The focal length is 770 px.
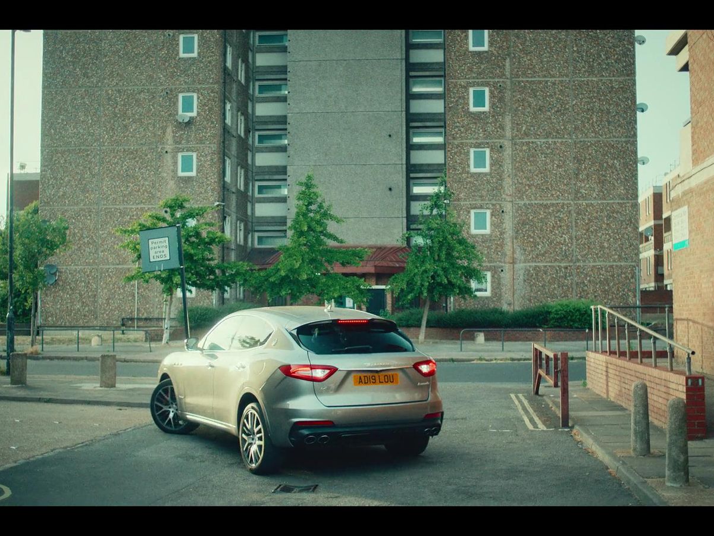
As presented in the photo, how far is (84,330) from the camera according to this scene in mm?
39013

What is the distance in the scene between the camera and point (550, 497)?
634 centimetres

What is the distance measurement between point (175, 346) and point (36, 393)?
1735cm

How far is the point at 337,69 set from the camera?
148 ft

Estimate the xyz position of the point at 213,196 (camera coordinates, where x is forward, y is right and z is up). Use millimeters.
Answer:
(42450, -7942, 3931)

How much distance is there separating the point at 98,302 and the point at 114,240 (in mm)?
3529

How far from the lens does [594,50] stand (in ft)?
136

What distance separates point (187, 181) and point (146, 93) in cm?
543

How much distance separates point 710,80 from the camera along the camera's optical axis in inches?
481

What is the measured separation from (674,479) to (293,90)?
41227 millimetres

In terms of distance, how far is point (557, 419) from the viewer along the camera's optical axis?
36.3 feet

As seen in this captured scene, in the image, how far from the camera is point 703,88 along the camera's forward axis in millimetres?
12540

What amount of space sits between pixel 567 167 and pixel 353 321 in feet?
118

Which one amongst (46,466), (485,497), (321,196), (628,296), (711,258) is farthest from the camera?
(628,296)

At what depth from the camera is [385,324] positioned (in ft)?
26.1

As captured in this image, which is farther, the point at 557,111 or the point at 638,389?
the point at 557,111

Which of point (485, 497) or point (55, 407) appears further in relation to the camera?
point (55, 407)

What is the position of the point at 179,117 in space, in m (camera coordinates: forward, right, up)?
(42.21, -9.76, 8.29)

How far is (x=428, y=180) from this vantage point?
47039 mm

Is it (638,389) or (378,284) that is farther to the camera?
(378,284)

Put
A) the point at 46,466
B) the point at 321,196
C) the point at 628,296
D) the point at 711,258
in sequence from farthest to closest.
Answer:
the point at 628,296 → the point at 321,196 → the point at 711,258 → the point at 46,466

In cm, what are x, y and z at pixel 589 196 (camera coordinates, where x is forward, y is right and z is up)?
(4103, 1248, 381)

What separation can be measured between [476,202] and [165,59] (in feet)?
62.4
